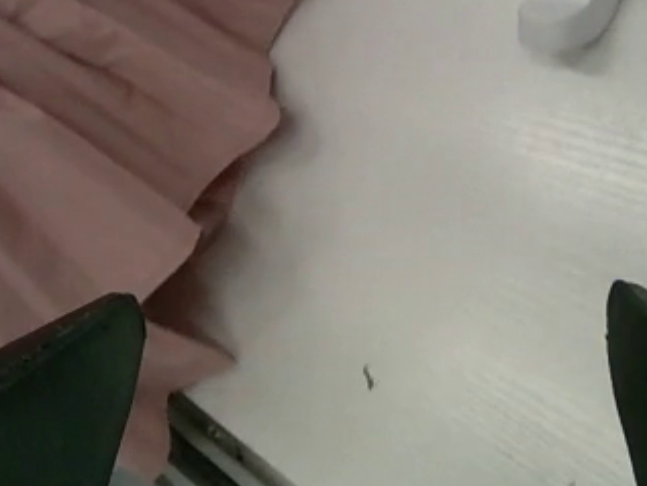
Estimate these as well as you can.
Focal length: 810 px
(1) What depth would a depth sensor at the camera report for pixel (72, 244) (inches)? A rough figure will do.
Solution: about 16 inches
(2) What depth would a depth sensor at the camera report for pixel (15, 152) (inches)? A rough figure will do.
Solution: about 16 inches
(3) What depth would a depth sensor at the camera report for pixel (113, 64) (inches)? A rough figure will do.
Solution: about 17 inches
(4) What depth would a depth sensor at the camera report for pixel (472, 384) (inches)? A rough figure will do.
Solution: about 14 inches
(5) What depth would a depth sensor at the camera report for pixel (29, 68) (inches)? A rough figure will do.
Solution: about 17 inches
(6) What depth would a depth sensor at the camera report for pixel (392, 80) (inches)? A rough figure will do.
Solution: about 16 inches
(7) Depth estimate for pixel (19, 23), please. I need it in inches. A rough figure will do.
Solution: about 17 inches
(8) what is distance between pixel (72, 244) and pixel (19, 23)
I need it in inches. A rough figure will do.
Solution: about 5 inches
